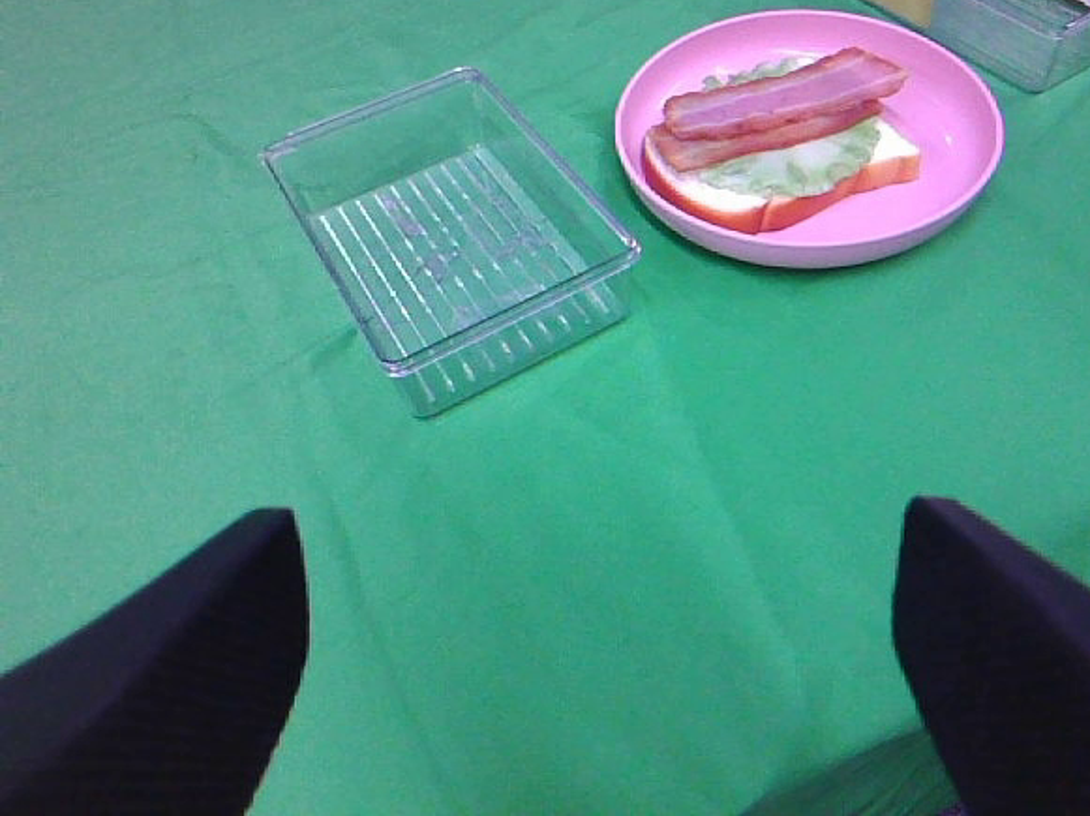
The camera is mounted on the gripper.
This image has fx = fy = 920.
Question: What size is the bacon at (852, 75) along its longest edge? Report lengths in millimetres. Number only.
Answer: 135

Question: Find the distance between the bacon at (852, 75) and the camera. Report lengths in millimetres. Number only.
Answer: 529

